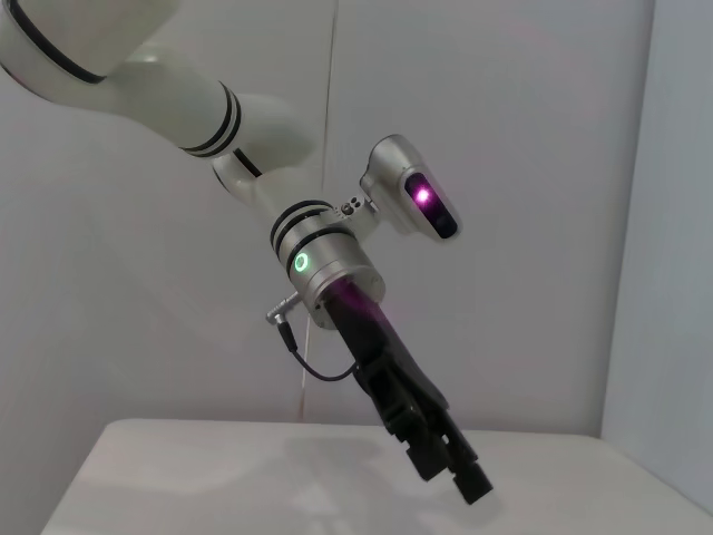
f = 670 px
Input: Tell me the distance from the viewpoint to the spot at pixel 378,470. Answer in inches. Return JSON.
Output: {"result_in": 27.9}
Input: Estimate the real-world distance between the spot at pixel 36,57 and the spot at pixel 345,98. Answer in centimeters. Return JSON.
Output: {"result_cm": 42.4}
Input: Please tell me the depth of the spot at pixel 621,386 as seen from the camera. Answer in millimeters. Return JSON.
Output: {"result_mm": 840}
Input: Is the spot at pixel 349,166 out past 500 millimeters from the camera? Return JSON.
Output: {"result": true}
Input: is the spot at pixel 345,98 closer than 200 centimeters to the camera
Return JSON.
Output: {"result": true}
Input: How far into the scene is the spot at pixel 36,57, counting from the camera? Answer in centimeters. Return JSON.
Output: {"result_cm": 38.7}
